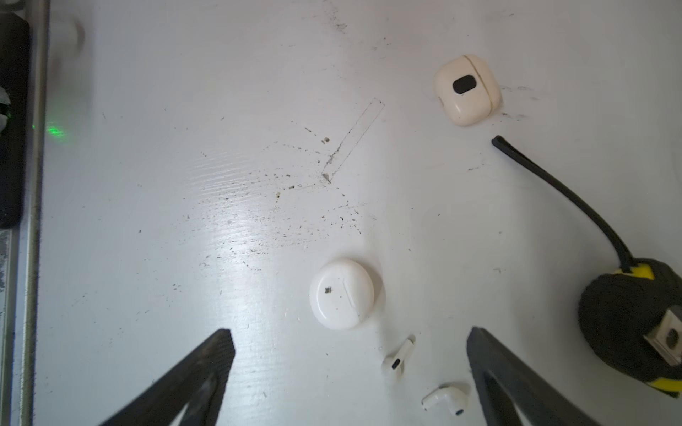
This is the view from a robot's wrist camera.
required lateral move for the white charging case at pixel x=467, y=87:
right
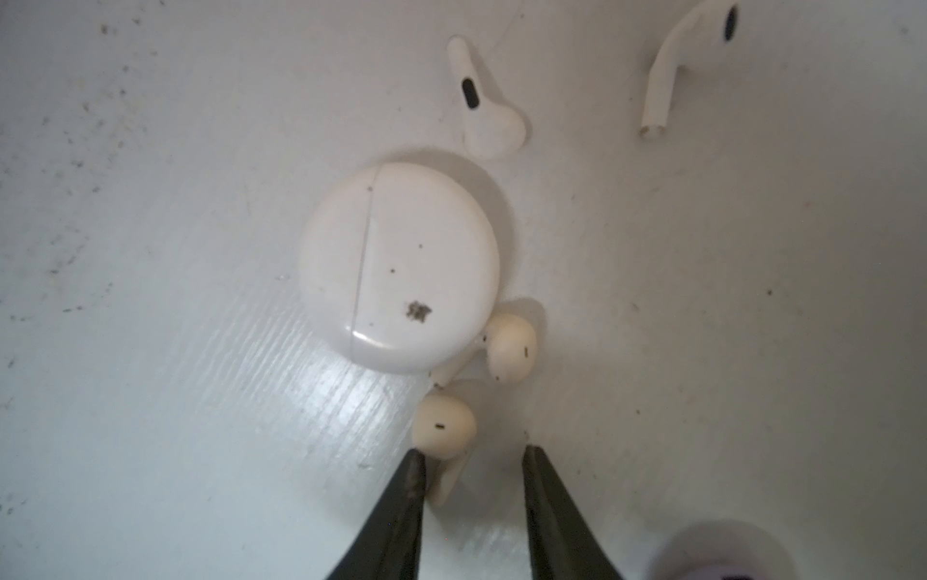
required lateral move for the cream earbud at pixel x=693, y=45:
right
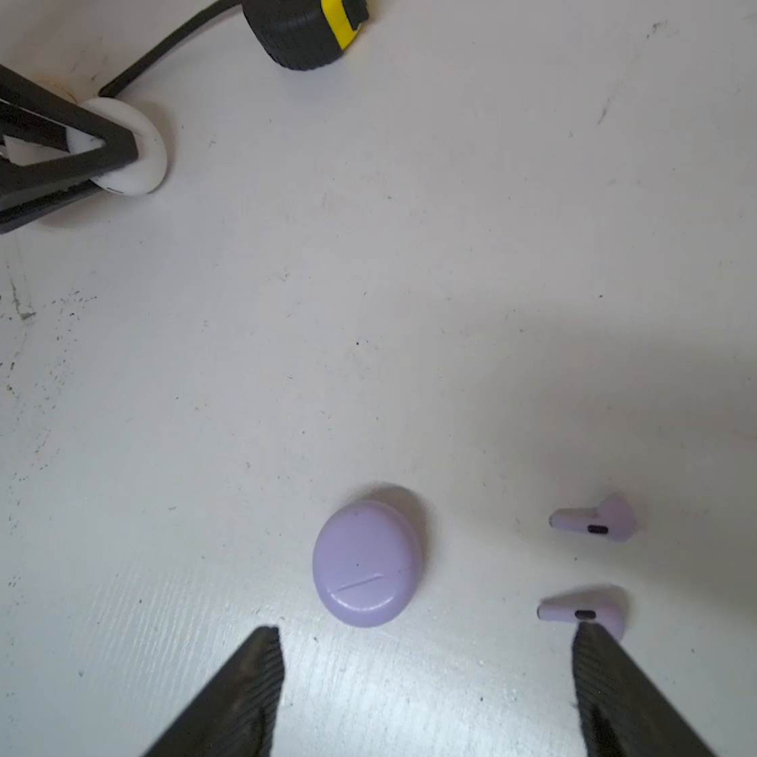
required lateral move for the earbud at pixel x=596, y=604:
right
